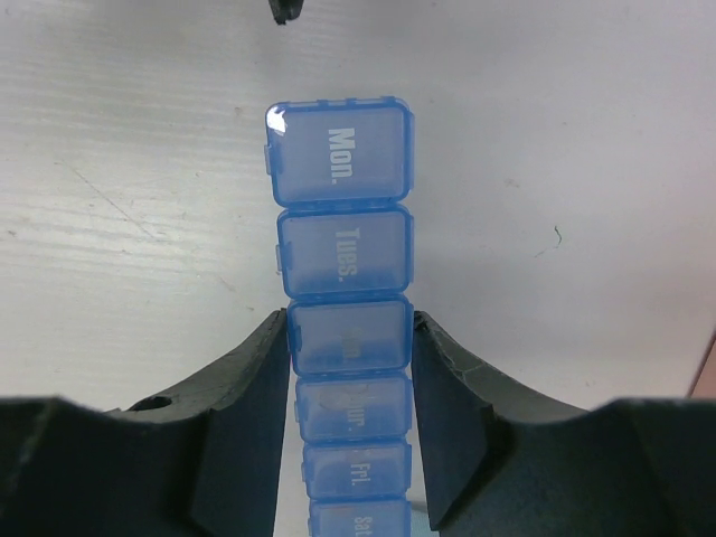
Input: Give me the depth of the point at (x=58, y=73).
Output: ~0.16 metres
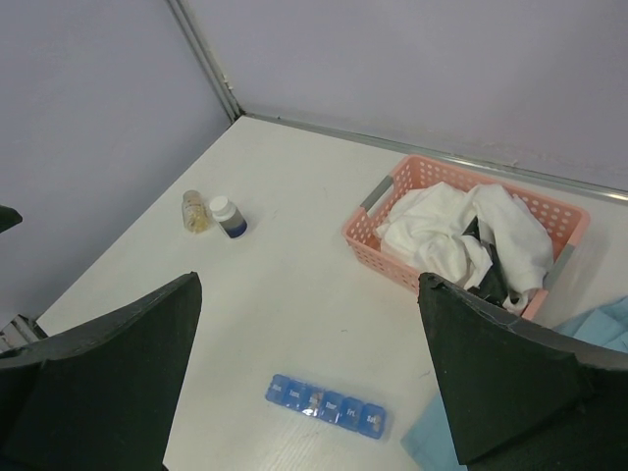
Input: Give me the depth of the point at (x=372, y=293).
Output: ~0.63 metres
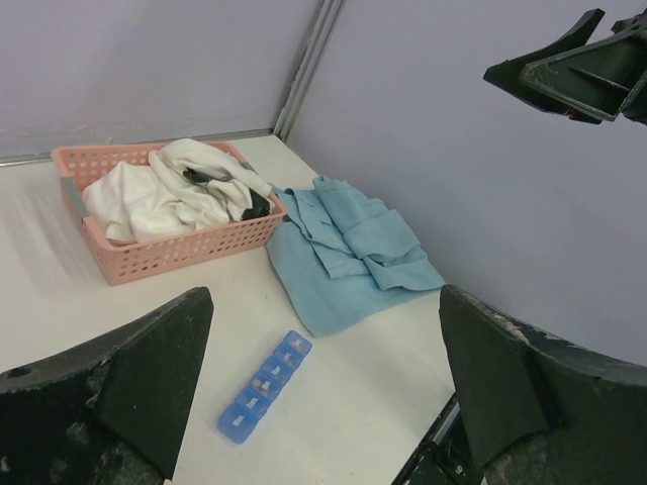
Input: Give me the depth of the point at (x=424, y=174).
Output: ~0.85 metres
